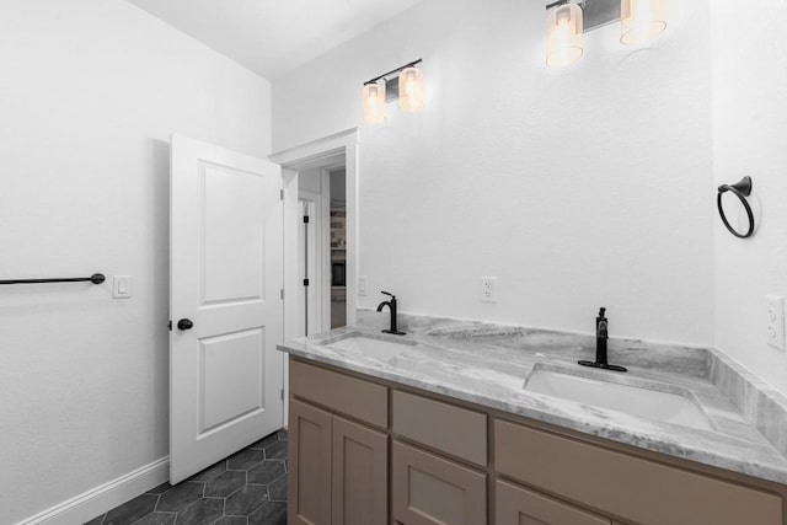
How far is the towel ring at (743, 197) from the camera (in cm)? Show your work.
Edge pixels: (743, 176), (748, 238)
Physical size ≈ 16.7 cm
Apparent size = √((748 - 743)² + (238 - 176)²) = 62 px
Focal length ≈ 320 px
Distance from the camera = focal length × physical size / apparent size = 320 × 16.7 / 62 = 86.2 cm
